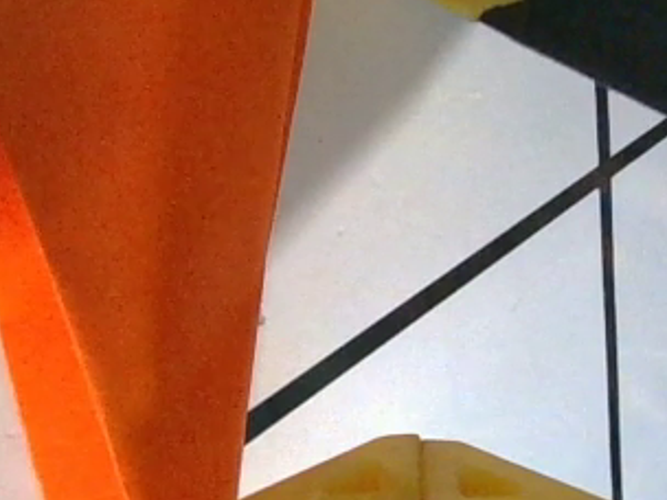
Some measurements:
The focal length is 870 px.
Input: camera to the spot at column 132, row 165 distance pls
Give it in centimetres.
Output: approximately 8.5cm
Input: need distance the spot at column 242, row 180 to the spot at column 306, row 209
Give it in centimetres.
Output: approximately 1.2cm
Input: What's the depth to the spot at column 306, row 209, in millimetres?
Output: approximately 103mm
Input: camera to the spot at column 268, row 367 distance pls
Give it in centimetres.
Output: approximately 10.5cm
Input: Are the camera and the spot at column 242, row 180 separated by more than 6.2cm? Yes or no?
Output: yes
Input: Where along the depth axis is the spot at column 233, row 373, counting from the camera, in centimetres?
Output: approximately 10.0cm
